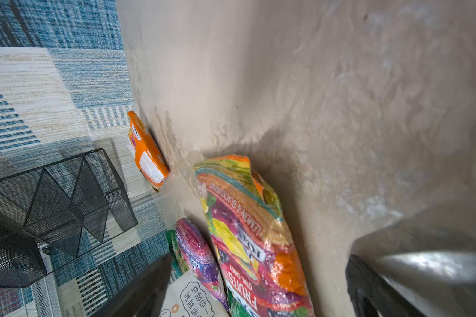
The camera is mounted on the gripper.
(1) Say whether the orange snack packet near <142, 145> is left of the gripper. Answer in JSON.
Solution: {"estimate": true}
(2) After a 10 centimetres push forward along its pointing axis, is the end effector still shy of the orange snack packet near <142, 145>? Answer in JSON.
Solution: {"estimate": true}
